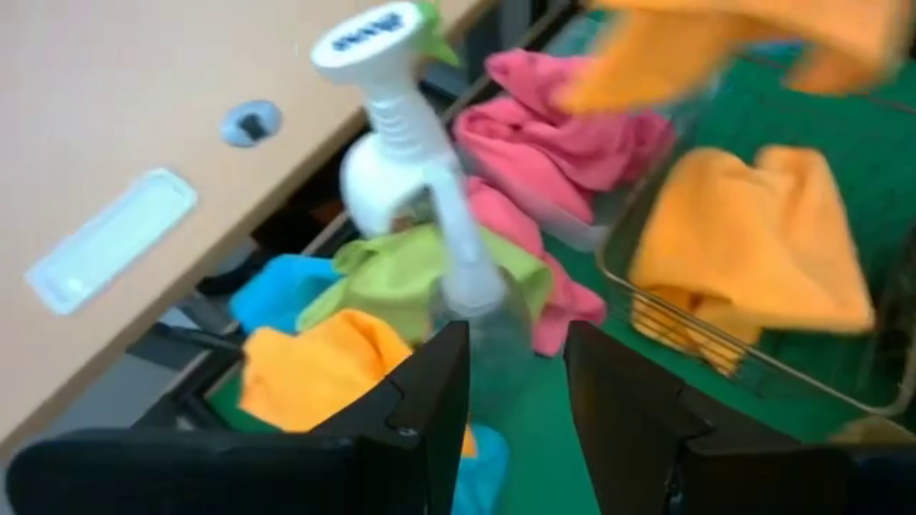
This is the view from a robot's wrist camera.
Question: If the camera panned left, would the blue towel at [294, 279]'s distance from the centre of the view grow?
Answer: no

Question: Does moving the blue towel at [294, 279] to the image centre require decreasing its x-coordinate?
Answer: no

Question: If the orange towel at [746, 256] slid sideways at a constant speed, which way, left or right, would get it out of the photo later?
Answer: left

